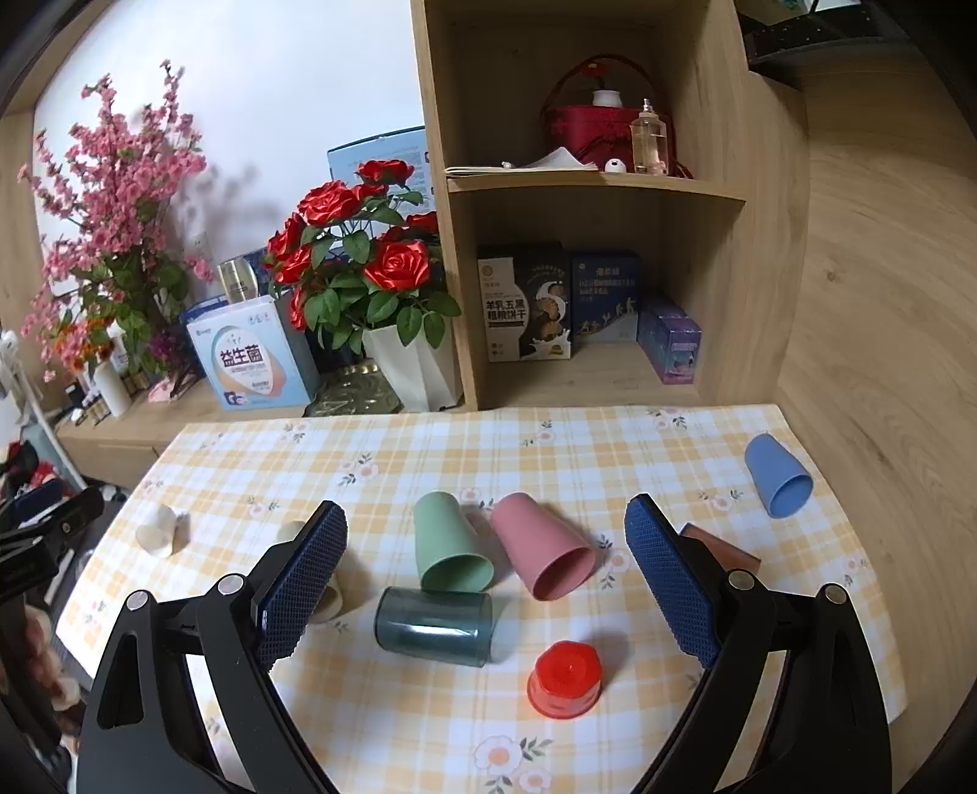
Input: To push the blue cup at (781, 480) away from the pink cup at (551, 558), which side of the blue cup at (781, 480) does my hand go on, left or right, from the camera's view?
Output: left
Input: Which way, left or right in the camera view, would the pink cup at (551, 558) need to slide to close the horizontal gap with the blue cup at (781, 480)?
Output: right
Input: In a NumPy image array indexed as img[row, col] with row 0 at the top, is the row index of the flower vase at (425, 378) smaller than that of the red cup at (568, 673)?
Output: yes
Input: Would the flower vase lead if the pink cup at (551, 558) and the flower vase got reeled in toward the camera together?
Output: no
